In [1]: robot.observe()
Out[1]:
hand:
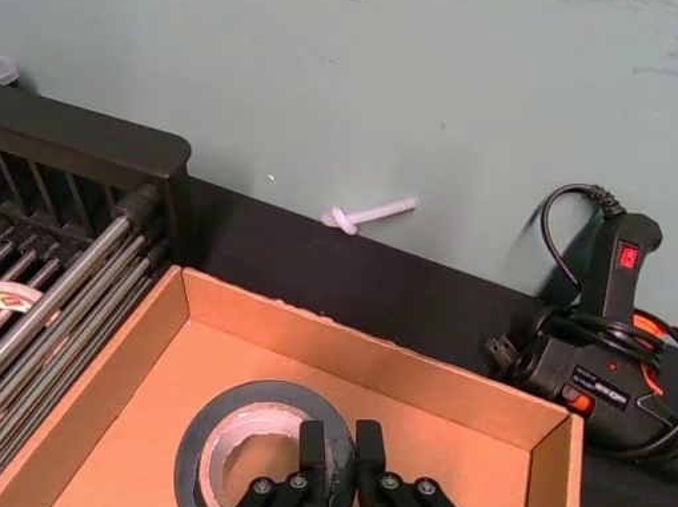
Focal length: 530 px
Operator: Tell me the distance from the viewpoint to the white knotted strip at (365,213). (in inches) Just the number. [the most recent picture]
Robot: 13.2
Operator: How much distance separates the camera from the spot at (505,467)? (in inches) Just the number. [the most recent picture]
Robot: 9.6
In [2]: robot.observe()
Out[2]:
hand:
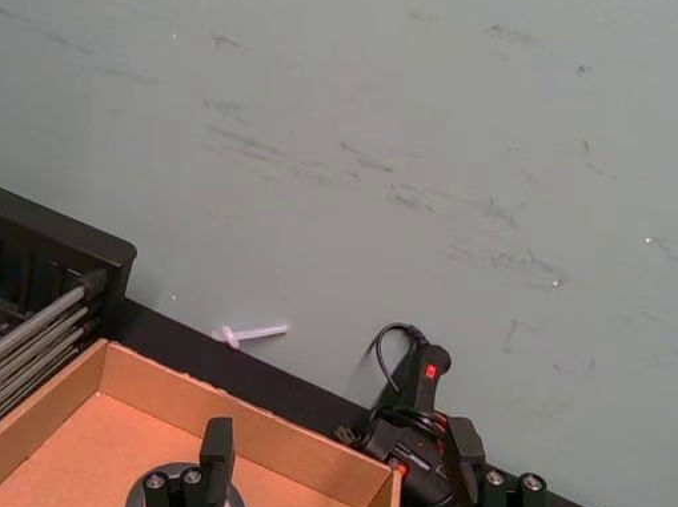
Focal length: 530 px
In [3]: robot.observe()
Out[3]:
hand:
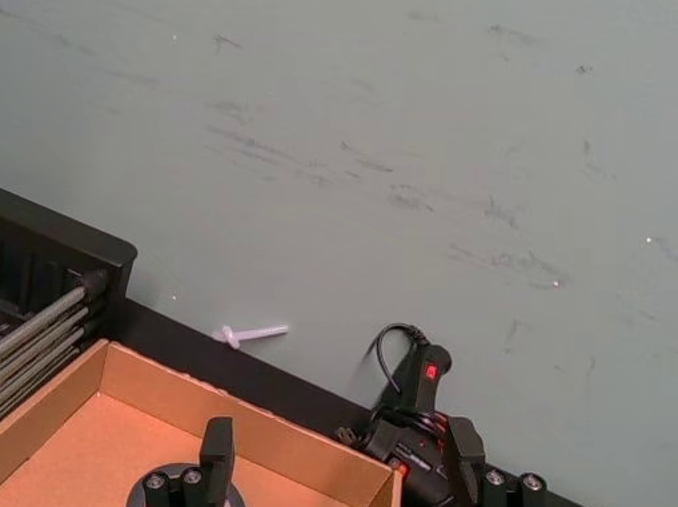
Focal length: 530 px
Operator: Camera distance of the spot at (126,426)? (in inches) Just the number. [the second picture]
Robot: 12.3
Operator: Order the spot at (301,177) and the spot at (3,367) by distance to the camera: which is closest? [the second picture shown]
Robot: spot at (3,367)
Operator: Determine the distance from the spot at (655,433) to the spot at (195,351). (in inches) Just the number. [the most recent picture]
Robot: 13.9
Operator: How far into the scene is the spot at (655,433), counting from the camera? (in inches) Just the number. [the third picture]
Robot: 15.2
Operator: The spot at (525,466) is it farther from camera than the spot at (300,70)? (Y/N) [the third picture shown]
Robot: Y
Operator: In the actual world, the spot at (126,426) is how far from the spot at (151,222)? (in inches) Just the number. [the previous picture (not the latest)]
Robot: 6.7
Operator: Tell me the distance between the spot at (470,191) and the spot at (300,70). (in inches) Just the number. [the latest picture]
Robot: 5.5
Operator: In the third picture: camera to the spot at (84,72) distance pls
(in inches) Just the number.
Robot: 15.4
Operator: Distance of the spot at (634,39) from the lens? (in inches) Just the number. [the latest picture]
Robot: 12.4
